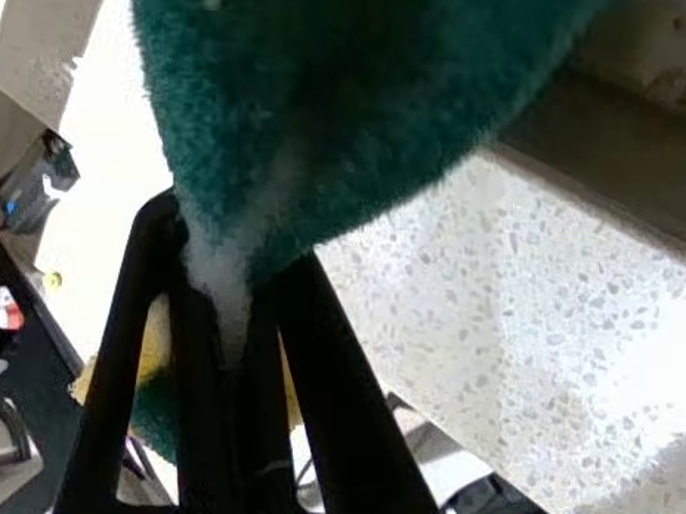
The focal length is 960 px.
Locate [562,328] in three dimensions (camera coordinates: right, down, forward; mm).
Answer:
(71, 24, 347)

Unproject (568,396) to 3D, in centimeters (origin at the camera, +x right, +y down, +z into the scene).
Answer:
(7.3, 4.7, 34.7)

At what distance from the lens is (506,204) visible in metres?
0.356

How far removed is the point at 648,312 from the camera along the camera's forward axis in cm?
32.8

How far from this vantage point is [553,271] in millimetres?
347

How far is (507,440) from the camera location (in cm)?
36.2

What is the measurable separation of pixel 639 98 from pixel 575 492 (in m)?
0.253

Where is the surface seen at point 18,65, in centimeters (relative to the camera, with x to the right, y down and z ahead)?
(-19.3, -11.5, 54.6)

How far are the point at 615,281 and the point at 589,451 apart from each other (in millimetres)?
58

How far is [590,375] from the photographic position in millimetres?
341

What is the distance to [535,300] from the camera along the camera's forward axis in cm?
35.1

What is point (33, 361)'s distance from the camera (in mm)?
562

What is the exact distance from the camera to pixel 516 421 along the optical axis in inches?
14.15

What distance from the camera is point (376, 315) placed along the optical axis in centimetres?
39.5
